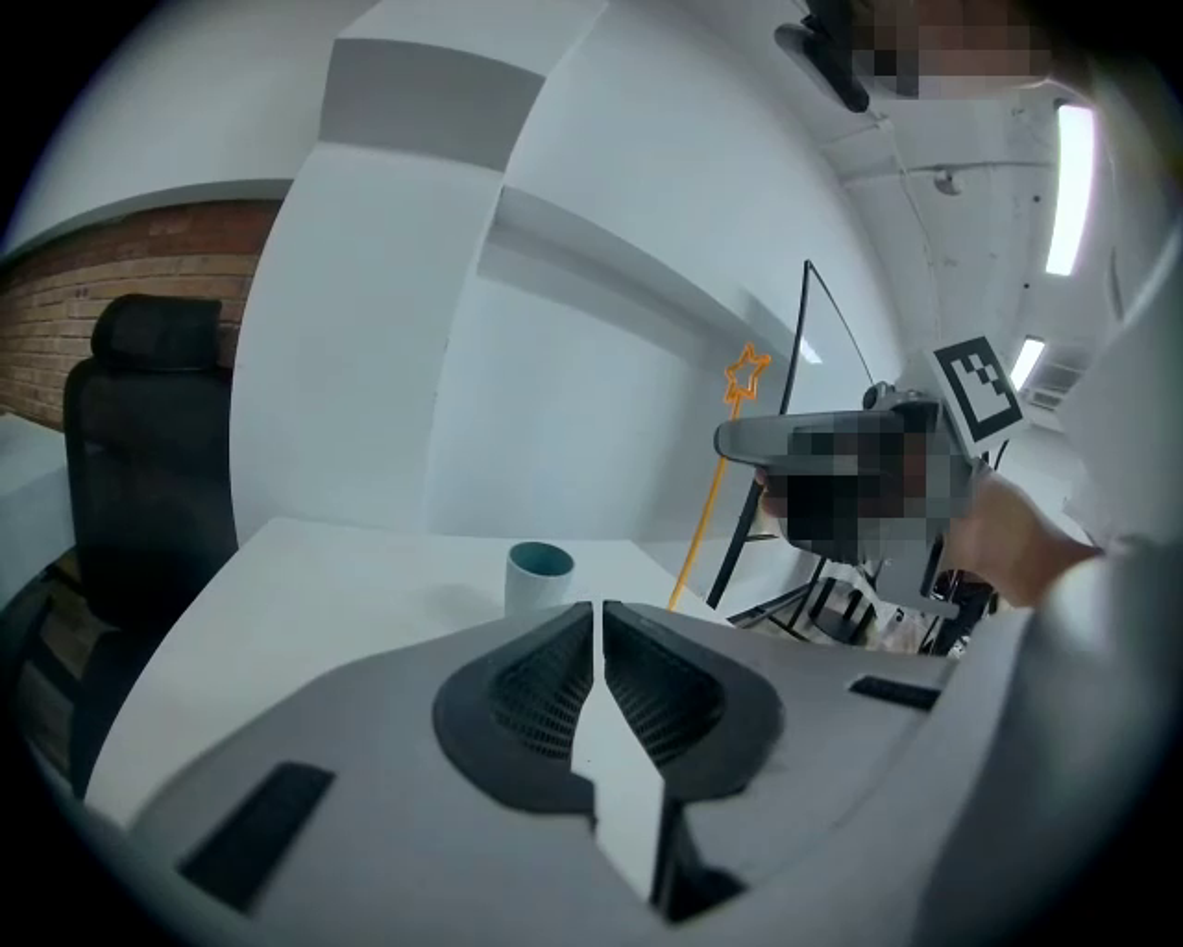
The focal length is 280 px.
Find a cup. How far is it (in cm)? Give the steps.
Position in the image: (540, 583)
Opposite edges: (507, 578), (570, 578)
Apparent size = 570 - 507 = 63 px
Actual size ≈ 6.7 cm
Distance = focal length · actual size / apparent size = 280 · 6.7 / 63 = 29.8 cm
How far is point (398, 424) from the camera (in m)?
0.423
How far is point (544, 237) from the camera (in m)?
0.578
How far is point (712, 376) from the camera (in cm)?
93.9
